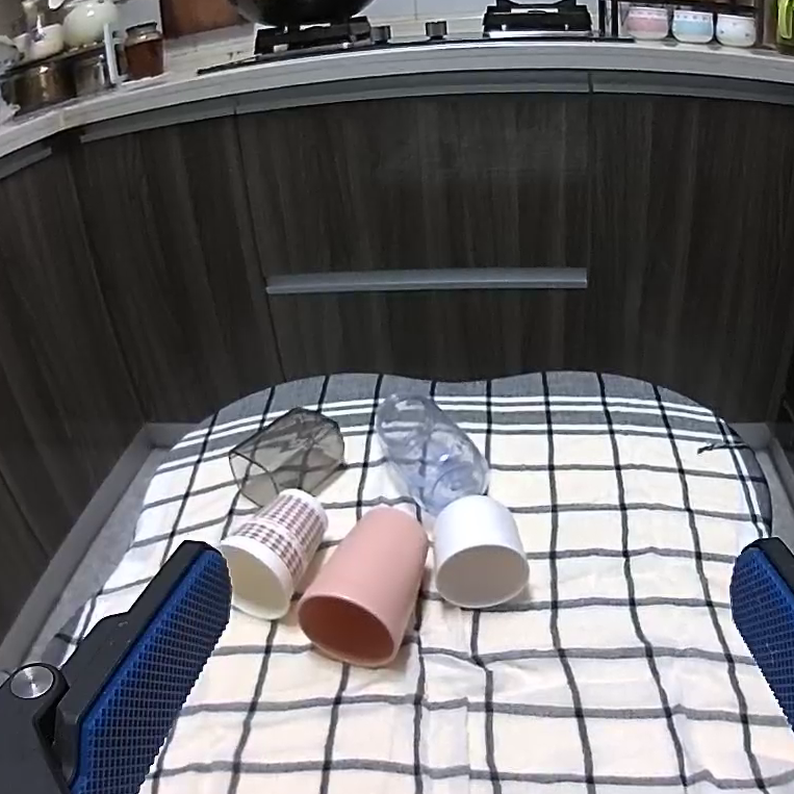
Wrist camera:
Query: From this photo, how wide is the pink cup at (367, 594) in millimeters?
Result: 73
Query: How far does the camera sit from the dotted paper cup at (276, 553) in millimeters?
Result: 441
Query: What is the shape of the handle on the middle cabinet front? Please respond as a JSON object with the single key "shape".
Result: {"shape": "long horizontal bar"}
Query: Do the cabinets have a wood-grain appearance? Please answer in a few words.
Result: Yes, they do.
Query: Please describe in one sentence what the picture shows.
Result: Several cups and clear plastic containers lie on their sides on a checked cloth in front of dark wood-grain kitchen cabinets, with blue-padded gripper fingers at the left and right edges.
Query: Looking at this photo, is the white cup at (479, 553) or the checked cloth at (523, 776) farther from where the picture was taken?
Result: white cup
